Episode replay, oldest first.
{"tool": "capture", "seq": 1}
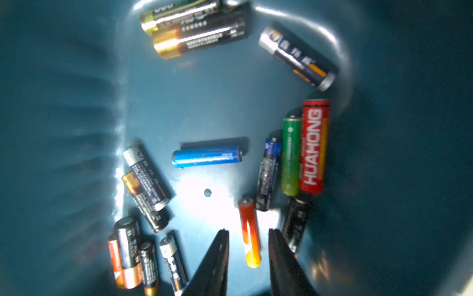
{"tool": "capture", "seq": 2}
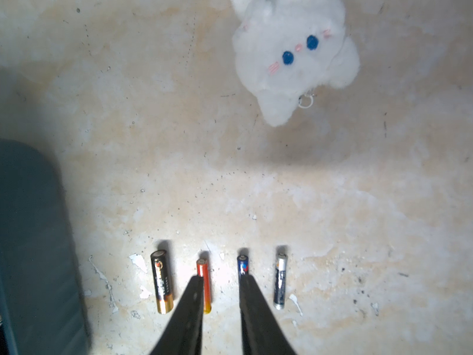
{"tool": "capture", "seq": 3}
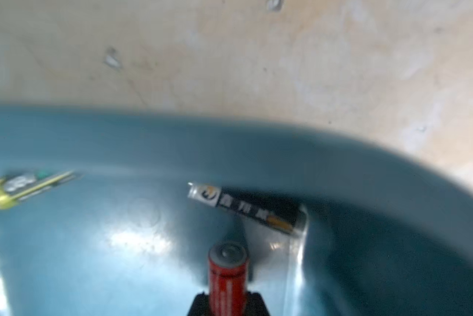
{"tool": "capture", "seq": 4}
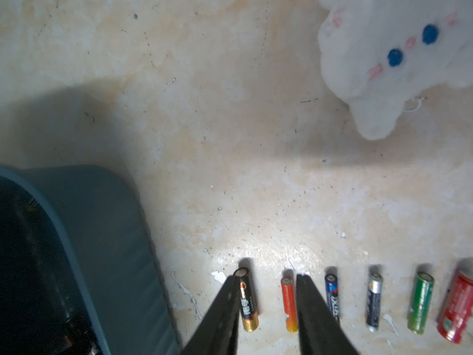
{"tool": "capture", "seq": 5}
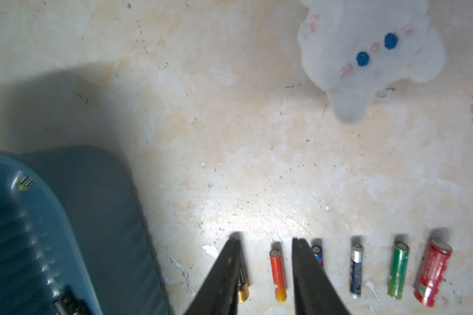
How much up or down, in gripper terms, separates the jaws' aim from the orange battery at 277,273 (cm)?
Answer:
Down 9.1 centimeters.
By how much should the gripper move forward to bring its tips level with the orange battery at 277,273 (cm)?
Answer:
4.8 centimeters.
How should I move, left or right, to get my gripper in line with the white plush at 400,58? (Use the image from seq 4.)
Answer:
Right.
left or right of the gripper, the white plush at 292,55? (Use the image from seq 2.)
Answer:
Right.
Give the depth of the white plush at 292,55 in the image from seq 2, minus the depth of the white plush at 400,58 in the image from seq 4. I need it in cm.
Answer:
2.6 centimeters.
